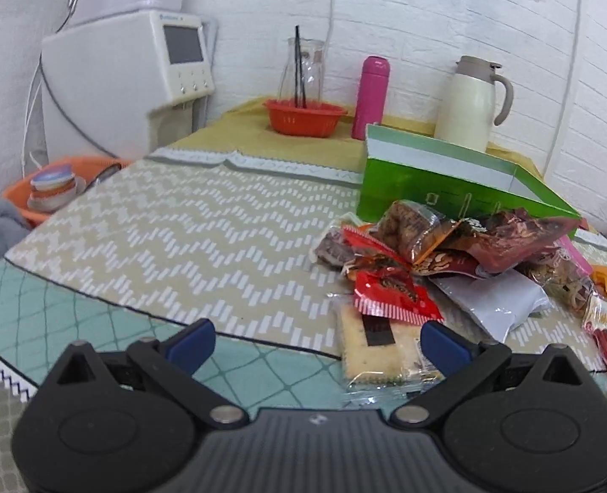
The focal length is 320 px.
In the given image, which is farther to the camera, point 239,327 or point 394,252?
point 394,252

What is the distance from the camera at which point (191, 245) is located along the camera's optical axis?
0.258 m

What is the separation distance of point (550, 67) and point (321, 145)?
2.262ft

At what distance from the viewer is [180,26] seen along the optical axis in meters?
0.545

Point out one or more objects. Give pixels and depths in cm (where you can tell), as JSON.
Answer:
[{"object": "red foil sachet", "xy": [394, 296], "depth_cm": 19.3}, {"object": "dark red nut bag", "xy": [510, 241], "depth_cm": 19.9}, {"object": "clear-wrapped pale cracker packet", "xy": [373, 352]}, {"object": "patterned table", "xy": [176, 235], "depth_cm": 26.7}, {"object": "white pillow pouch", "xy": [496, 303], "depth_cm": 19.5}]

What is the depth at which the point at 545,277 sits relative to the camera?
9.16 inches

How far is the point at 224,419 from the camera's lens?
0.191 ft

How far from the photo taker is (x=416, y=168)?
0.287m

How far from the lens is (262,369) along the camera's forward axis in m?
0.165

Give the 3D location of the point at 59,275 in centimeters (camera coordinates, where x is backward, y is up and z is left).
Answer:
(-20.0, -2.4, 20.0)

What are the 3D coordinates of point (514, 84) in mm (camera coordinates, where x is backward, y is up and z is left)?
(-605, 423, -542)

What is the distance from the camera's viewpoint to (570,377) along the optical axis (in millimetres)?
60

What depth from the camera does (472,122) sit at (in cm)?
58.2

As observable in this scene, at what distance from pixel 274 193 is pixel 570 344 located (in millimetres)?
349

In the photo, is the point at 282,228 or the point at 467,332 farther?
the point at 282,228

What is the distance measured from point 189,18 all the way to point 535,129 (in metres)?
0.938

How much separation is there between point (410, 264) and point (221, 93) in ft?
2.384

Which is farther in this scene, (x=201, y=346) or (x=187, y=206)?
(x=187, y=206)
